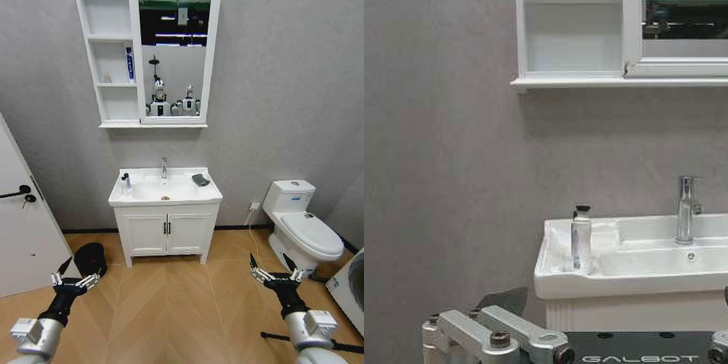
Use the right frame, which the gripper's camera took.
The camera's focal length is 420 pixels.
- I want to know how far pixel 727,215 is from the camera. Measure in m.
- That's 1.21 meters.
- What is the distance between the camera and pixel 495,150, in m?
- 1.26 meters from the camera.
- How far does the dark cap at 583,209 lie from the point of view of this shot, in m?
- That's 0.89 meters.
